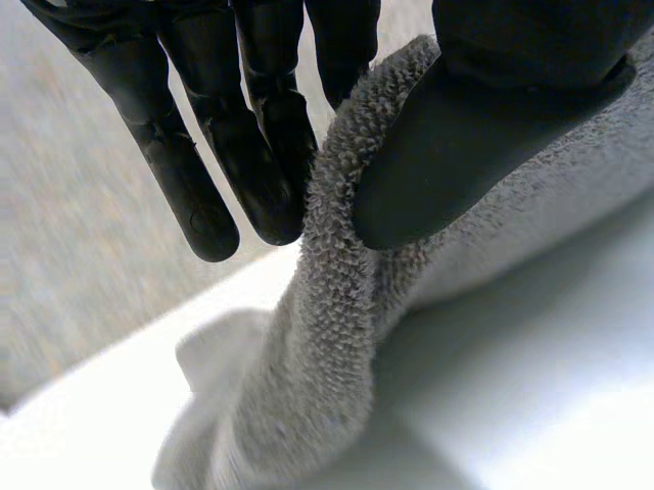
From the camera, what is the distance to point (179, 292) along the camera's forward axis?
690 mm

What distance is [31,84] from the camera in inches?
22.31

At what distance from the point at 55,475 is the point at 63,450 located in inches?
1.28

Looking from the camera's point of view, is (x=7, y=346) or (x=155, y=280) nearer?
(x=7, y=346)

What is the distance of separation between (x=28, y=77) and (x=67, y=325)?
1.187 feet

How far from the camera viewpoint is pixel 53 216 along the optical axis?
584 millimetres

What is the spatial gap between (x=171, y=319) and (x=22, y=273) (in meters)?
0.247

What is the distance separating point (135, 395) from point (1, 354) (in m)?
0.292

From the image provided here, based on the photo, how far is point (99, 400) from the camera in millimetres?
452

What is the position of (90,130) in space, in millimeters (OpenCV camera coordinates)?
(-364, -182, 610)

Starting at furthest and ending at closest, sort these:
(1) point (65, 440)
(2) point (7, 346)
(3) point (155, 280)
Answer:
(3) point (155, 280), (2) point (7, 346), (1) point (65, 440)

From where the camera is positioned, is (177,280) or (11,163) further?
(177,280)

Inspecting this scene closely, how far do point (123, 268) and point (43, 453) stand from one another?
28.1 centimetres

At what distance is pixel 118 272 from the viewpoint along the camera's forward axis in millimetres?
634

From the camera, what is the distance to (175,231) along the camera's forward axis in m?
0.684

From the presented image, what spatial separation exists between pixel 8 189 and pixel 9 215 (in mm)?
37

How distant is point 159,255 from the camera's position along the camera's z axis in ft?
2.201

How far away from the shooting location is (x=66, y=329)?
1.949 ft

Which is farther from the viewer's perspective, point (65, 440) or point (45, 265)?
point (45, 265)

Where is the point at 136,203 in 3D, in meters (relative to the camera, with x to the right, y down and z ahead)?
(-0.311, -0.073, 0.648)

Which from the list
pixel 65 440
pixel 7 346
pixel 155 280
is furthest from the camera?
pixel 155 280

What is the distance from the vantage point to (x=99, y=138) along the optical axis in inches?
24.27

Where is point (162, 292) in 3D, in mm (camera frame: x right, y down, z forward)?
(-277, 74, 673)
